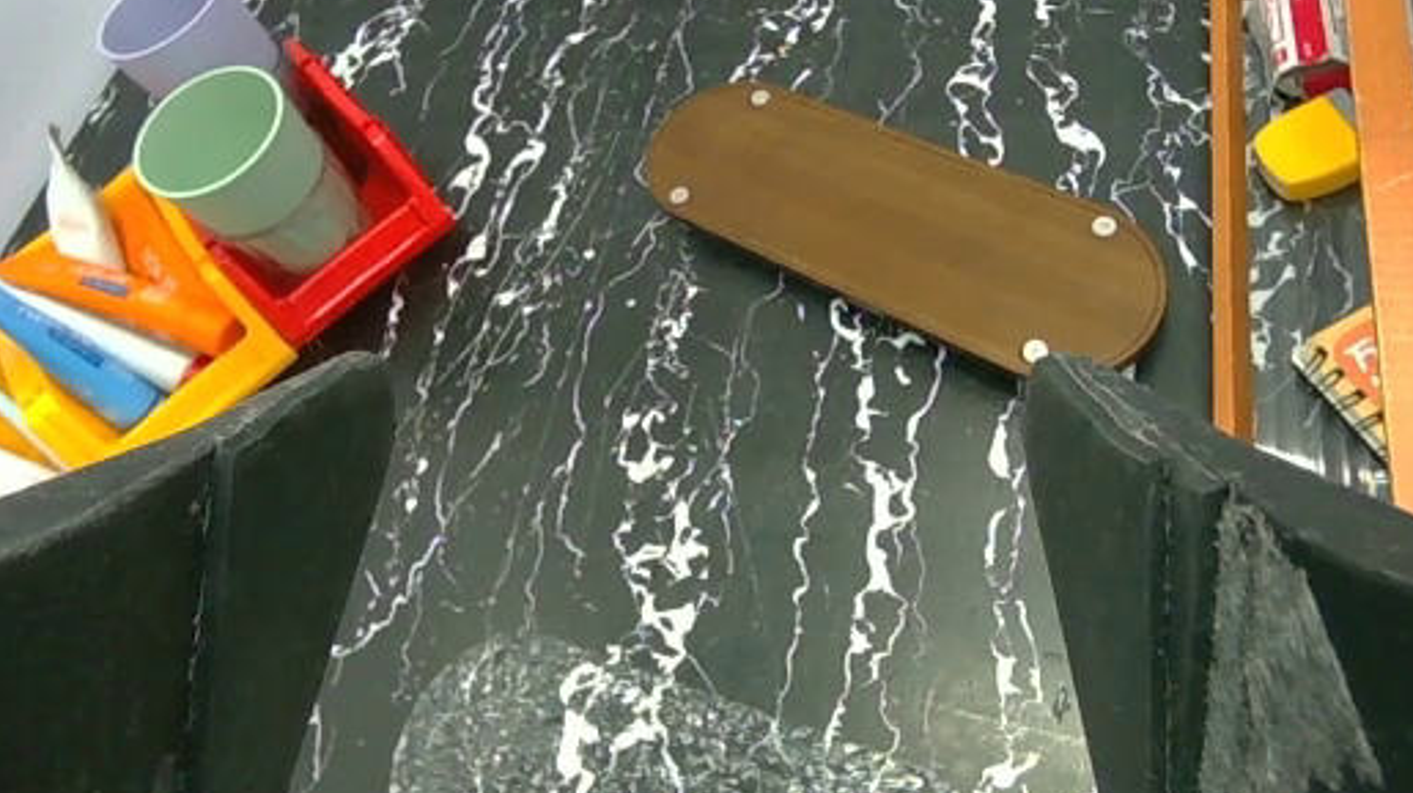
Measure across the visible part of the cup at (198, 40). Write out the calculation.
Physical size ≈ 7.1 cm
Edge pixels: (142, 86), (243, 4)
Size in pixels = √((243 − 142)² + (86 − 4)²) = 130 px
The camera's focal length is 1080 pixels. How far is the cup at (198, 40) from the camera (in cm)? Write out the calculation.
Depth = focal length × physical size ÷ size in pixels = 1080 × 7.1 ÷ 130 = 59.0 cm
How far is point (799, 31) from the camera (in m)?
0.70
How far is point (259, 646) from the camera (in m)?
0.11
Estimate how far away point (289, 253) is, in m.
0.62
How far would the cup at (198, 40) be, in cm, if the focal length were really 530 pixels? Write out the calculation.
Depth = focal length × physical size ÷ size in pixels = 530 × 7.1 ÷ 130 = 28.9 cm
